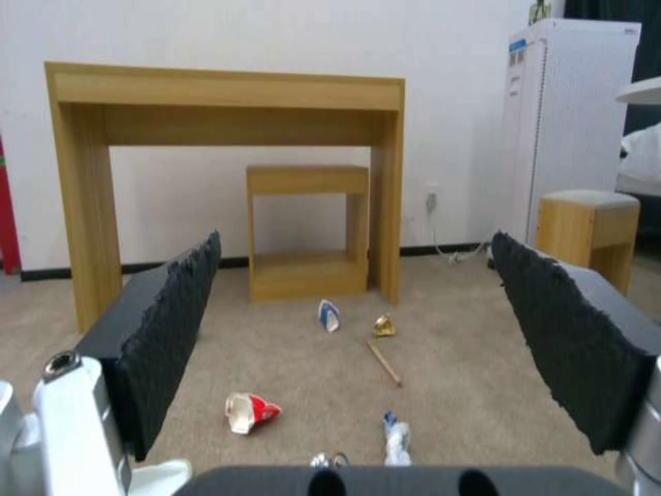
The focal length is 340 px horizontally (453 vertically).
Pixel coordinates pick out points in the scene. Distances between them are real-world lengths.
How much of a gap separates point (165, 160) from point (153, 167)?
0.07 meters

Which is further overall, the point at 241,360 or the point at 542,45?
the point at 542,45

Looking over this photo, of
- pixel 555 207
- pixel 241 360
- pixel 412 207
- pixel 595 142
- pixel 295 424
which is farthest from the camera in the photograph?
pixel 412 207

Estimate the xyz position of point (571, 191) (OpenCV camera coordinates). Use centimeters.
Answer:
(112.9, -19.6, 153.6)

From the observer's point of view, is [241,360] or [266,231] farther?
[266,231]

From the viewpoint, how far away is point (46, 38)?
1.65 m

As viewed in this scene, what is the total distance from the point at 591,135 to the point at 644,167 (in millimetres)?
865

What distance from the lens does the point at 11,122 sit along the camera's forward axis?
1668mm

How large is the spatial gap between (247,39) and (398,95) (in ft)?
3.10

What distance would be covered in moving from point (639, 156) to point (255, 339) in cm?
265.7

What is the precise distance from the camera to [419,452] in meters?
0.82

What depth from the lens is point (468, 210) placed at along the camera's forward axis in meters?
2.28

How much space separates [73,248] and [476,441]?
57.43 inches

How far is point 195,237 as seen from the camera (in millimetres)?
1936

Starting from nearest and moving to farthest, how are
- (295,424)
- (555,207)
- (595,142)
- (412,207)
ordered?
(295,424) → (555,207) → (595,142) → (412,207)

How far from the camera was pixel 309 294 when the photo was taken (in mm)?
1624

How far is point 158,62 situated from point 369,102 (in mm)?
1188

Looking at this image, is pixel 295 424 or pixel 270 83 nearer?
pixel 295 424

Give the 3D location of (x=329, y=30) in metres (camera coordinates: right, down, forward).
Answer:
(-0.008, -0.952, 1.926)

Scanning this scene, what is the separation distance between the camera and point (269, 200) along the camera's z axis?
6.541 ft

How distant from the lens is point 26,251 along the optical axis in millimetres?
1754

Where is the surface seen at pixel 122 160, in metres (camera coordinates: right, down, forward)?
(-1.149, -0.357, 1.807)

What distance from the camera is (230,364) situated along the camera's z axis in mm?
1136
